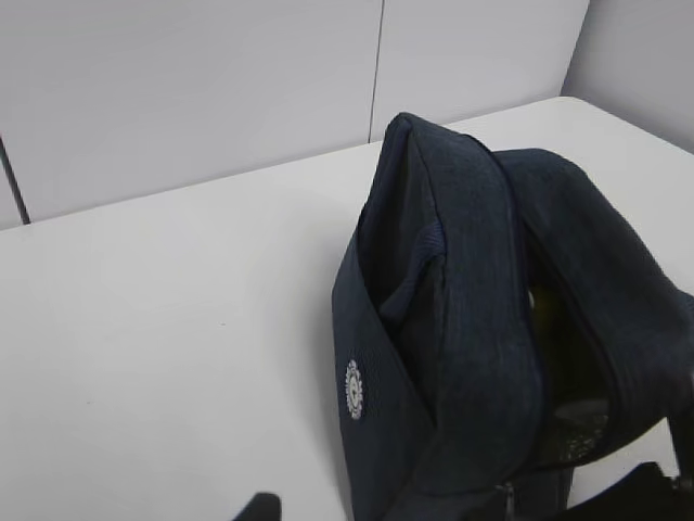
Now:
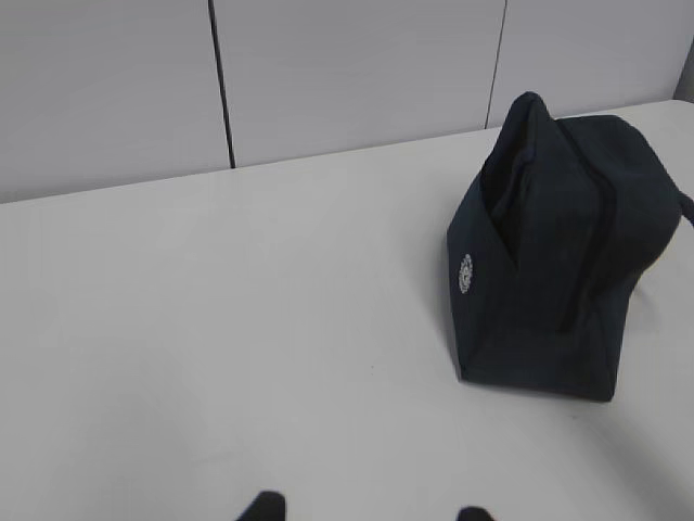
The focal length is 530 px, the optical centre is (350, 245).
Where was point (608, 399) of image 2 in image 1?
out of view
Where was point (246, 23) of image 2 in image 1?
out of view
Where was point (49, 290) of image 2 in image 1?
out of view
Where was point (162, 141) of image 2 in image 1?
out of view
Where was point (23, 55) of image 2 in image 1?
out of view
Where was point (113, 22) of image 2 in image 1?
out of view
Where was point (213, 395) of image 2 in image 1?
out of view
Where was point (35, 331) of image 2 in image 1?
out of view
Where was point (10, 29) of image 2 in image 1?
out of view
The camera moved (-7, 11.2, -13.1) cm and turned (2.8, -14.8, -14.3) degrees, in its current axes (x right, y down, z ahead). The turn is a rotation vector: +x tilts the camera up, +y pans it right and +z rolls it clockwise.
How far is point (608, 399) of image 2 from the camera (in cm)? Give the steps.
In image 1: out of view, so can't triangulate
Depth ≈ 38.9 cm
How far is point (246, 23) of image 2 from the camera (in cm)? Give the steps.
In image 1: out of view, so can't triangulate
Depth ≈ 55.8 cm
